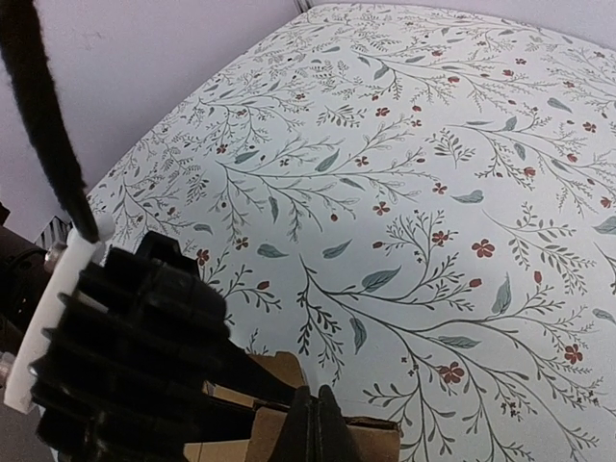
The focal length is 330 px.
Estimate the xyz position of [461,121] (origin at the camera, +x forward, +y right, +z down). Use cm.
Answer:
(30.3, 15.7, -11.1)

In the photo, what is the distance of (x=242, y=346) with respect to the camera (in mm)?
247

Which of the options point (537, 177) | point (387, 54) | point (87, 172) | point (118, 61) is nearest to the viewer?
point (537, 177)

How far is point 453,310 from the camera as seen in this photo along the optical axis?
0.209m

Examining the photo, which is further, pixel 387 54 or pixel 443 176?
pixel 387 54

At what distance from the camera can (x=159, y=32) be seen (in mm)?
499

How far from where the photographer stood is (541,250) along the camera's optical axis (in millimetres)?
206

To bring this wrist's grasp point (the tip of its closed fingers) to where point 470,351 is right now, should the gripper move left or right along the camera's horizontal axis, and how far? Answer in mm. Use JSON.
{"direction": "right", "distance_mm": 105}

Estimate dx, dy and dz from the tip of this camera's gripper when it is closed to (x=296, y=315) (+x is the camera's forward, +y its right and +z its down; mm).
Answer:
(154, -11, 14)

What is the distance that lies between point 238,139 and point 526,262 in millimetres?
355

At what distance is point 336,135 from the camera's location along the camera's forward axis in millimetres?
349

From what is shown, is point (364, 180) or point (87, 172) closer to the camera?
point (364, 180)

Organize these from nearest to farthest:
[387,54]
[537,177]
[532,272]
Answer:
[532,272]
[537,177]
[387,54]

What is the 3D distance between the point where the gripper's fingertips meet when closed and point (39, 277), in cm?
11.7

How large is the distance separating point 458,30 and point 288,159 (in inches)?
13.72

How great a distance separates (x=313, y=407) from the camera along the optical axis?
0.260 feet

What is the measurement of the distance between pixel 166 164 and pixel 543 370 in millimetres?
495

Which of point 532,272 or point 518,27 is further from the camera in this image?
point 518,27

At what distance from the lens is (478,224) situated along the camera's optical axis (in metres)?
0.237

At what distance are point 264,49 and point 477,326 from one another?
0.597 meters

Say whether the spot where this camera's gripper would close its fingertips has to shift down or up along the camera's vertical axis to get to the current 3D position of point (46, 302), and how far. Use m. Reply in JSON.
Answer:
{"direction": "up", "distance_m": 0.040}

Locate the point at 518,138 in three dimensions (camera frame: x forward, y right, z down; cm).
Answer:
(26.7, 20.4, -8.8)

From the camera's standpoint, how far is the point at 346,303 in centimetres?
24.0

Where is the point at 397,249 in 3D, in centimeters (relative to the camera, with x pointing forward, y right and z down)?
(25.0, 6.9, 1.6)

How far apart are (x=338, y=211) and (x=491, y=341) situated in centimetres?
16.7

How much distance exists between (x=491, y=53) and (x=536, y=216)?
0.271 metres

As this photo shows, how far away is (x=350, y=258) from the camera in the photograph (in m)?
0.260
